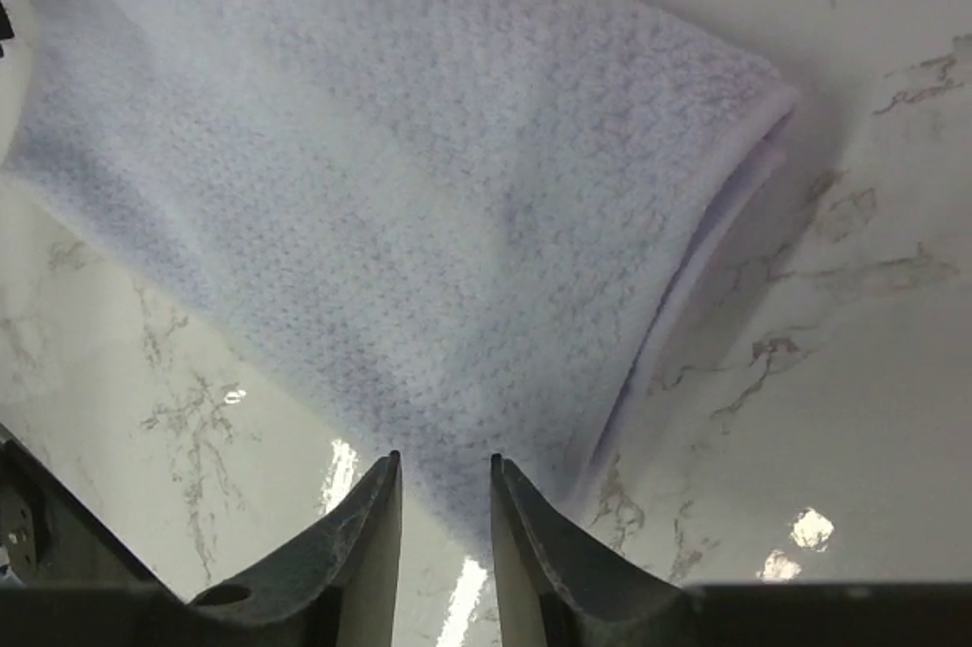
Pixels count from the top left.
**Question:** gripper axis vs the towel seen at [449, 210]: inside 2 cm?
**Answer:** No

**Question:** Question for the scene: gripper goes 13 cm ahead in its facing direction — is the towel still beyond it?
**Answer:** No

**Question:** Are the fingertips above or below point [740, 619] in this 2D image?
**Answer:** Above

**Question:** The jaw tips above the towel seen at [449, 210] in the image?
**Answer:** No

